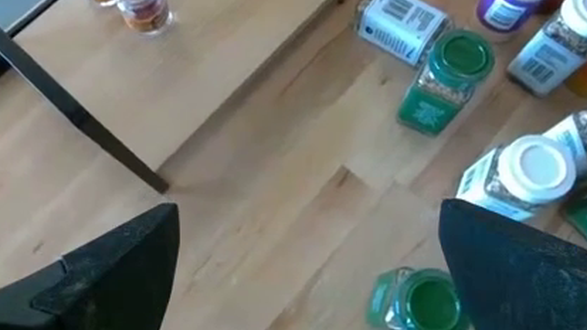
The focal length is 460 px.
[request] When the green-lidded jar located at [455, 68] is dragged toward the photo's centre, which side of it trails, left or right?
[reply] right
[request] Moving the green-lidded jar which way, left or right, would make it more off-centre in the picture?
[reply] right
